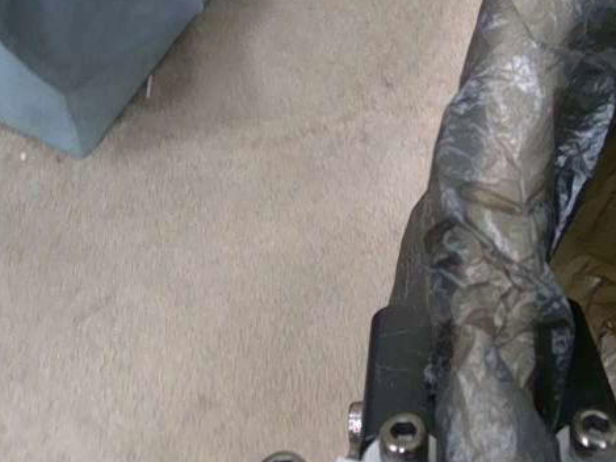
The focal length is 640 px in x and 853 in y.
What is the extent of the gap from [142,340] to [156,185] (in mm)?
136

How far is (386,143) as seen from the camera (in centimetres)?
69.6

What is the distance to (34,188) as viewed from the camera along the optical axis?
688mm

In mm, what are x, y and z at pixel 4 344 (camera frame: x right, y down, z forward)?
(-258, 74, 603)

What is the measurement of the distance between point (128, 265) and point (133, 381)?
3.73 inches

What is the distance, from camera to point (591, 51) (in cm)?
13.6

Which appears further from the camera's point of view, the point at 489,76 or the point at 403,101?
the point at 403,101

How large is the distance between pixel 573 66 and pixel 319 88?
61.5cm

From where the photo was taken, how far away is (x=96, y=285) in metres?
0.63

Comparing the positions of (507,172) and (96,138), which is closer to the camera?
(507,172)

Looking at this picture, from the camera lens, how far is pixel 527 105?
125mm

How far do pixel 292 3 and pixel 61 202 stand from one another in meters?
0.32

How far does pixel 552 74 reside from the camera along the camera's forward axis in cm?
12.8

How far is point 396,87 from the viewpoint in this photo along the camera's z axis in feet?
2.42

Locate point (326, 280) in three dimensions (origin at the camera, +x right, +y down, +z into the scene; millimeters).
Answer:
(19, 35, 616)

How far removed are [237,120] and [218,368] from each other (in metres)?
0.23

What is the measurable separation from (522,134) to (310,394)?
455 mm

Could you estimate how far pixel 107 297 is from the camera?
621 mm

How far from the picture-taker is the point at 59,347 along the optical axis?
0.60 m

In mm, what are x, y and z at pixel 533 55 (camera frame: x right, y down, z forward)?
(47, -27, 128)

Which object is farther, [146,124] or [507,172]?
[146,124]
